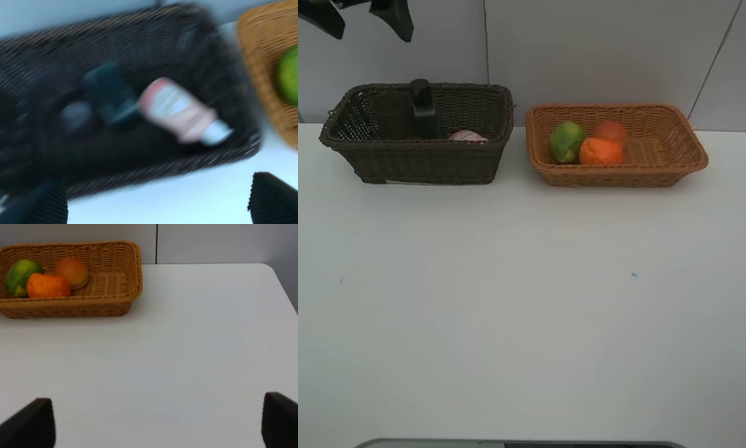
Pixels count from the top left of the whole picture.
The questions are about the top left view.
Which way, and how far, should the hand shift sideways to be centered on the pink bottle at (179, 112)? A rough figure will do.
right by 3cm
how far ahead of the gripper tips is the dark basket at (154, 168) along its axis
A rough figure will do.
13cm
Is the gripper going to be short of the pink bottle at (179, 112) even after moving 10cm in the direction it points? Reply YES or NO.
YES
